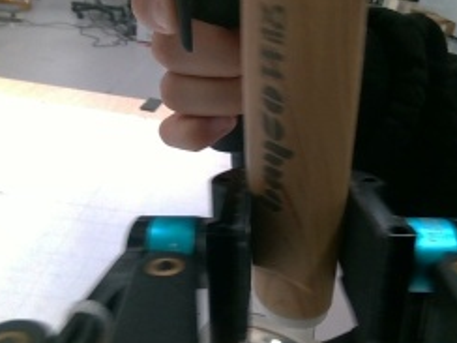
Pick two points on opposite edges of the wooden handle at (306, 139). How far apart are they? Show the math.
Real size ~ 2.2 cm
Edge pixels: (246, 139), (353, 139)
Size in pixels = 353 - 246 = 107 px
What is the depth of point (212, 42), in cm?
15.4
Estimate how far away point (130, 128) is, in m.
0.48
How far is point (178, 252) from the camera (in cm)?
7.4
